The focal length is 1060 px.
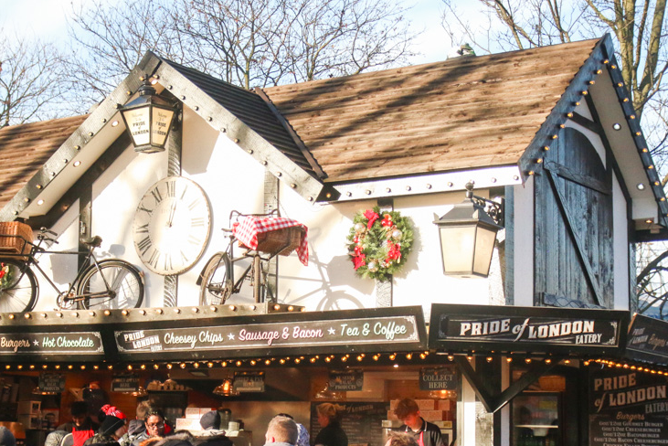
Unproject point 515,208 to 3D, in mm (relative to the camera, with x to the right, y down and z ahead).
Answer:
(1957, -153, 11527)

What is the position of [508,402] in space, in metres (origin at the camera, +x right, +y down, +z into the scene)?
(1.81, 1.86, 11.14)

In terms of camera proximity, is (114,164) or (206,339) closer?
(206,339)

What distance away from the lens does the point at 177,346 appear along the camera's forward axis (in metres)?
11.9

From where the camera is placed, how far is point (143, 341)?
12.1 meters

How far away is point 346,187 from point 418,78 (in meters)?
3.17

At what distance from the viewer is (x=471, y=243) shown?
1028 centimetres

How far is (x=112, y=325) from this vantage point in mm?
12310

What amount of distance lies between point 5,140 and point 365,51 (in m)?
12.1

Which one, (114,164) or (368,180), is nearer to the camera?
(368,180)

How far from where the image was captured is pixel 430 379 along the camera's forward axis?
11.4m

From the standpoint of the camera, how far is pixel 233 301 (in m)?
12.5

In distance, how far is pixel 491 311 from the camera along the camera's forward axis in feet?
33.4

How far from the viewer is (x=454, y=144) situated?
11.6 m

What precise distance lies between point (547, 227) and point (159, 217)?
476cm

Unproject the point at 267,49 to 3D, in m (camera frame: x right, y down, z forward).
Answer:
(-1.73, -4.49, 27.48)

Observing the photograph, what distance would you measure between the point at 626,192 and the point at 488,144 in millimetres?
3826

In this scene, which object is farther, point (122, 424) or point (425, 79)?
point (425, 79)

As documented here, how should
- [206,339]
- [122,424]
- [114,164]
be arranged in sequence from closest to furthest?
[122,424]
[206,339]
[114,164]

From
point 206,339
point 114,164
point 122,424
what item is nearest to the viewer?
point 122,424

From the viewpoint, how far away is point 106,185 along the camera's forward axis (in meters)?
13.9

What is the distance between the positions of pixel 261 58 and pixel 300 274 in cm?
1599

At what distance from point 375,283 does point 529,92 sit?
2950mm
